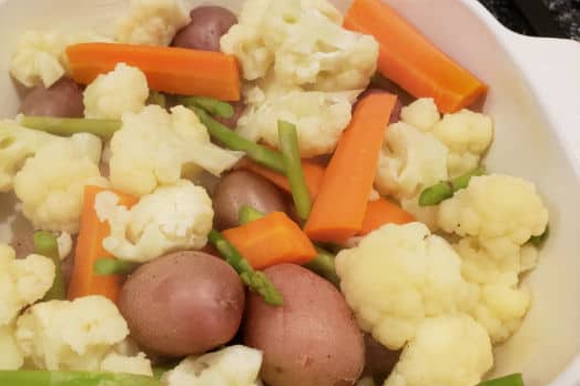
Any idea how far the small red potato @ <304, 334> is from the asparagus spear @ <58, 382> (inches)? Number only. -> 3.4
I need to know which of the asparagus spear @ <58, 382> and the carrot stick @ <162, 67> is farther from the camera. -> carrot stick
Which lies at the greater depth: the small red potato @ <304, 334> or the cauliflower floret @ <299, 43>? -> cauliflower floret
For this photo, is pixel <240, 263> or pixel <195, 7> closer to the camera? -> pixel <240, 263>
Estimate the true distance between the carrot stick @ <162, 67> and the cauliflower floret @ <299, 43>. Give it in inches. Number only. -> 2.4
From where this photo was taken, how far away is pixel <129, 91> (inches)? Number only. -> 17.8
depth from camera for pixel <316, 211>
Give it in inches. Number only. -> 16.7
